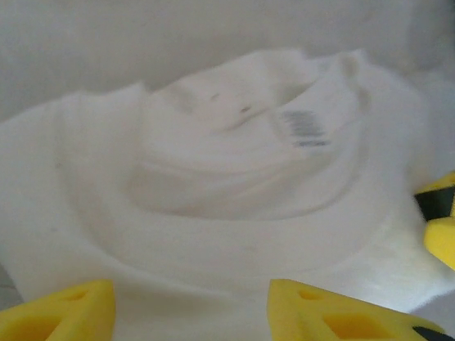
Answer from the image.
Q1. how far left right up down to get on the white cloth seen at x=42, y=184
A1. Roughly 58 mm left and 14 mm up.

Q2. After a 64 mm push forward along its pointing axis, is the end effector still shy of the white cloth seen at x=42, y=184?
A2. No.

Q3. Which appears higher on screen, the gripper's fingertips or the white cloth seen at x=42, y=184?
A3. The white cloth seen at x=42, y=184 is higher in the picture.

